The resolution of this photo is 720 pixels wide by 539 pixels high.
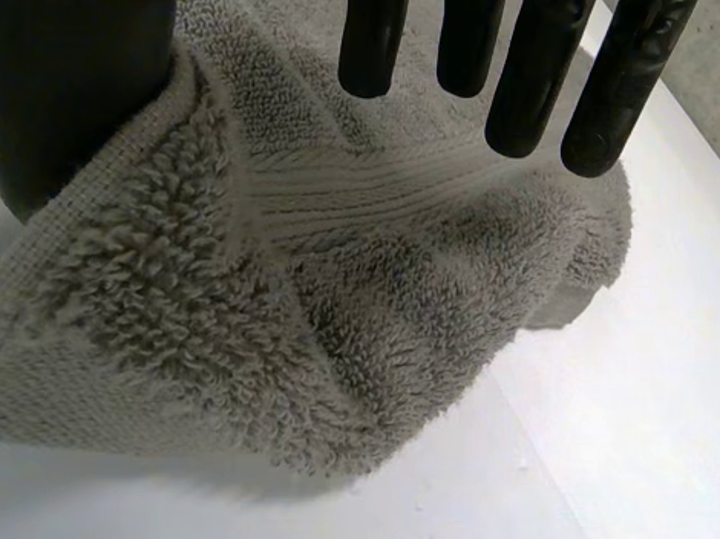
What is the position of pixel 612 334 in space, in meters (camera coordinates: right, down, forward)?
(0.105, 0.027, 0.250)

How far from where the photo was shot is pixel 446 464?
0.519 feet

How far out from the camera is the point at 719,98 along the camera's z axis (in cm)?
58.8

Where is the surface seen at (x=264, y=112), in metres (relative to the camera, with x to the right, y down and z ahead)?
(-0.026, -0.044, 0.166)

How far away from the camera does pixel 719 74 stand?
0.583m

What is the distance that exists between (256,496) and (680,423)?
0.656 ft

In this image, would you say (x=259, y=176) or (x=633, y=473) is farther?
(x=633, y=473)

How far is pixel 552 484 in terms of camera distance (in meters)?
0.180

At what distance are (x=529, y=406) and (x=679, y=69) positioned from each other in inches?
22.05

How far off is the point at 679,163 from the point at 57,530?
0.505 meters

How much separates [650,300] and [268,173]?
218mm

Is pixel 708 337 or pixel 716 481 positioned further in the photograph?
pixel 708 337

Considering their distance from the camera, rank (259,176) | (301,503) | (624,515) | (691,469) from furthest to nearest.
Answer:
(691,469) → (624,515) → (259,176) → (301,503)

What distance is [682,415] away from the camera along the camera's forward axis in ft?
0.836

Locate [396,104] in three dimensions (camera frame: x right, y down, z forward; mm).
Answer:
(12, -55, 198)

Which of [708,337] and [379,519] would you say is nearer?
[379,519]

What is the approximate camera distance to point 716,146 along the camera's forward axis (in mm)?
599

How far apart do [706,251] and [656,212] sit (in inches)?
2.26

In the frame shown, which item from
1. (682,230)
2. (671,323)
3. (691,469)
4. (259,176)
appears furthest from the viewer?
(682,230)

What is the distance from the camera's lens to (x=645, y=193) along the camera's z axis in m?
0.376

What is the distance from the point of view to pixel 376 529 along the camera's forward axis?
13.6 cm

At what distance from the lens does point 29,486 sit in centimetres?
10.4

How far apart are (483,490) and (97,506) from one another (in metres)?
0.096
